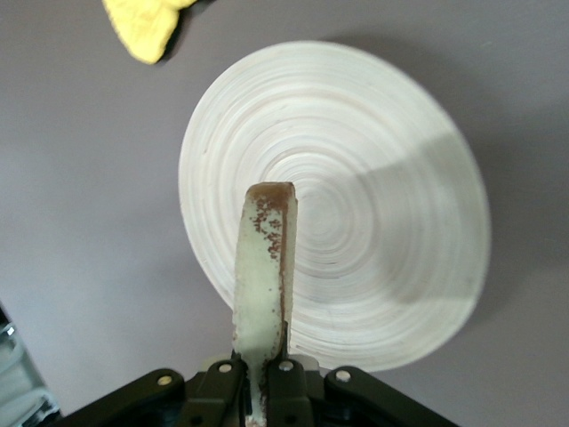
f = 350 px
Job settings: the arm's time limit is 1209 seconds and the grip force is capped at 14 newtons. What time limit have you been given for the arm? The arm's time limit is 1209 seconds.
As seen in the photo, which lies farther from the camera: the spot at pixel 36,358 or the spot at pixel 520,59? spot at pixel 36,358
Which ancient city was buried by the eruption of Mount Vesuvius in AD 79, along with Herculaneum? Pompeii was buried along with Herculaneum.
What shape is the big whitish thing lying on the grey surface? It is round, like a disc.
Estimate depth: the point located at 264,267. Measure in cm. Just the number. 12.2
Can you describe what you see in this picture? Your black gripper is holding a pale, brown-edged piece in front of a round whitish plate on a grey surface, with something yellow and black at the top and part of a pale object at the lower left.
What's the distance to the plate located at 391,231 from the camera position? Measure in cm. Just the number. 27.8
Find the depth of the spot at pixel 372,148. Measure in cm. Just the number. 26.5
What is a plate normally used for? A plate is normally used for holding or serving food.
